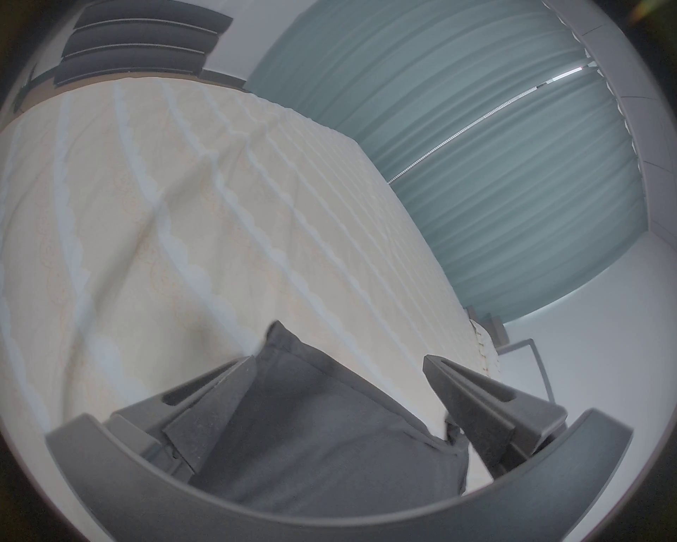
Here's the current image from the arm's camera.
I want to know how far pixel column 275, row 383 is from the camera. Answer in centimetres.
11.4 cm
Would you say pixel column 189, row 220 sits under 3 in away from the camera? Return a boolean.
False
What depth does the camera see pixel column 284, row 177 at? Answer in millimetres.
237 mm
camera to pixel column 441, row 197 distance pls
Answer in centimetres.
113.0 cm
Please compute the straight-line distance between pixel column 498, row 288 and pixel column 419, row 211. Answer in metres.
1.039 m
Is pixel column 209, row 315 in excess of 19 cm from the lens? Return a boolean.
False
